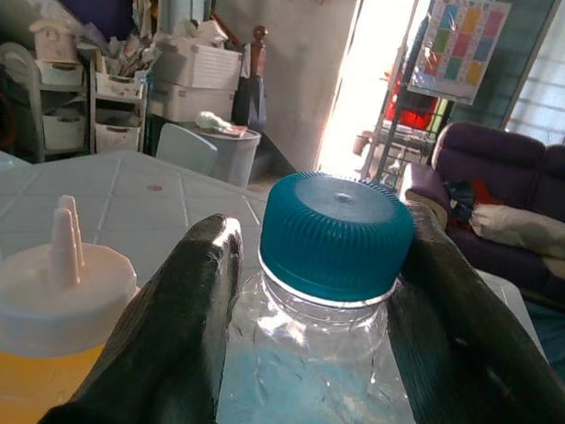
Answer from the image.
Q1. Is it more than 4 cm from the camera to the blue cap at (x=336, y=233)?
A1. Yes.

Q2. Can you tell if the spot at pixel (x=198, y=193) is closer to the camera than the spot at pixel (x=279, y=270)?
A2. No.

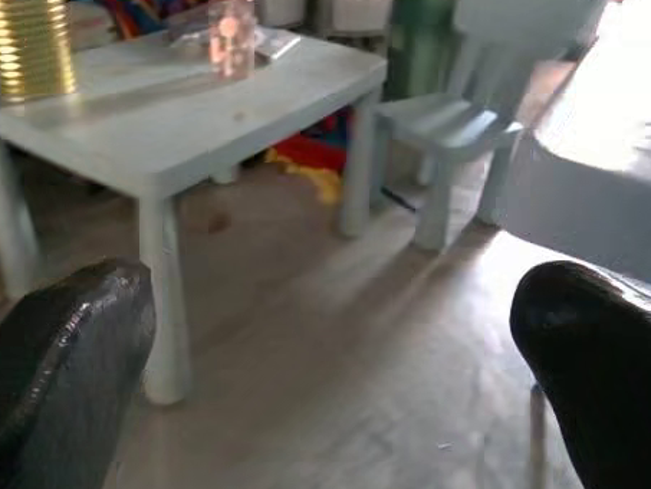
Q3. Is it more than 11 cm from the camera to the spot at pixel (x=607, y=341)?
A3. No.

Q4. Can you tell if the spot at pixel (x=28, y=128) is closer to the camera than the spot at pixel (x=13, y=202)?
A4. Yes.

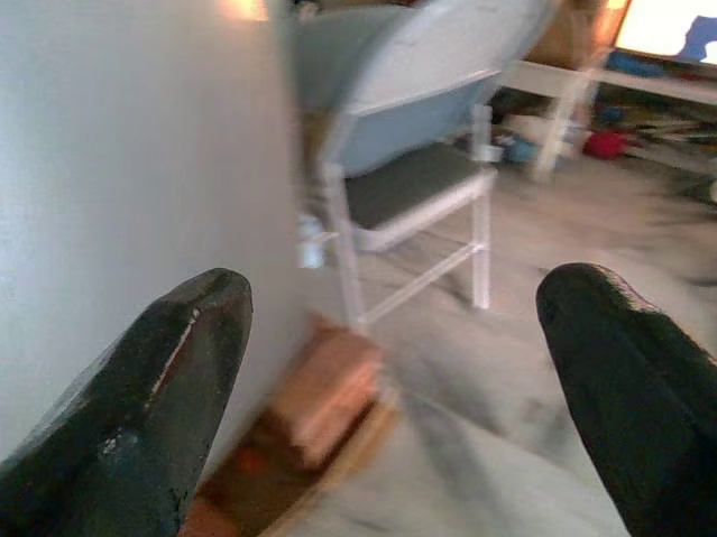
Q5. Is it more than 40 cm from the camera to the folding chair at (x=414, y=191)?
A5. Yes.

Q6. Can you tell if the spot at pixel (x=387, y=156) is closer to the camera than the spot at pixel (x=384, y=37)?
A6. No.

